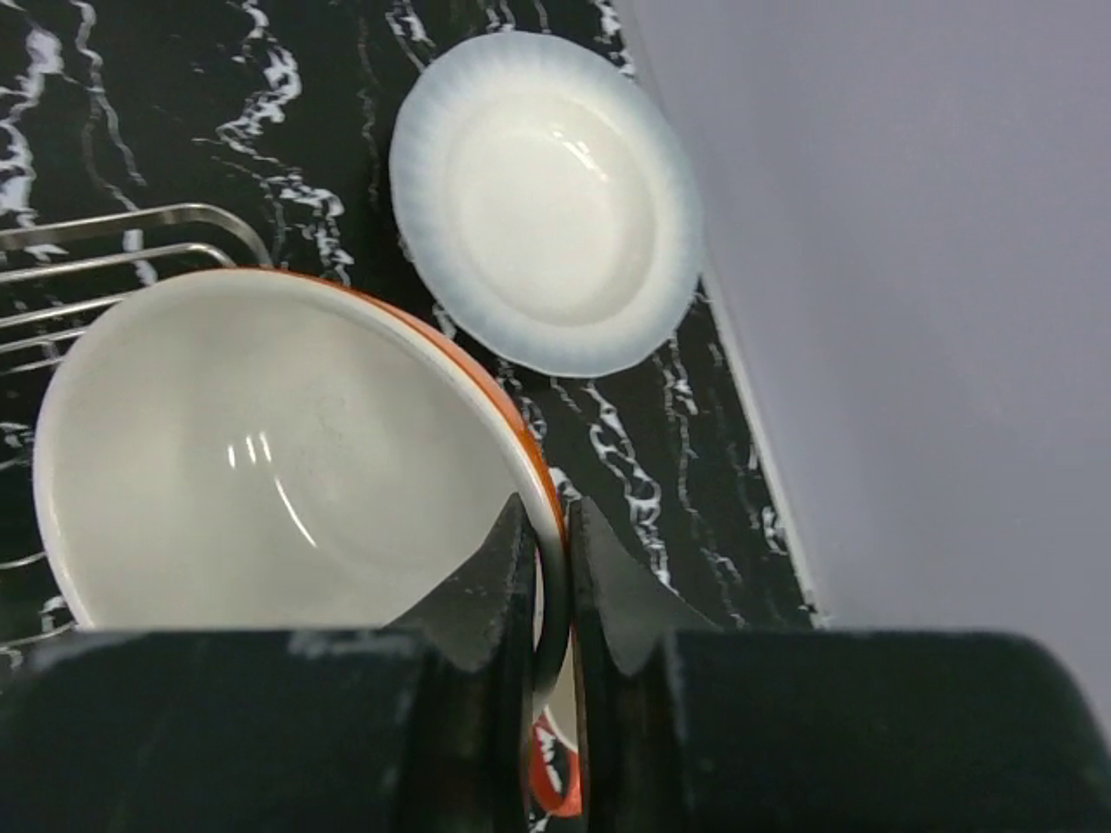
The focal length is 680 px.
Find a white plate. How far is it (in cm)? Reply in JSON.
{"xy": [549, 209], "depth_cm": 42.9}
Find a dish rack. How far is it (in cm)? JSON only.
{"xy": [44, 321], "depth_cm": 30.8}
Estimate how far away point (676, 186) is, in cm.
45.0
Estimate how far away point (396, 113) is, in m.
0.401
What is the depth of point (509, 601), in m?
0.088
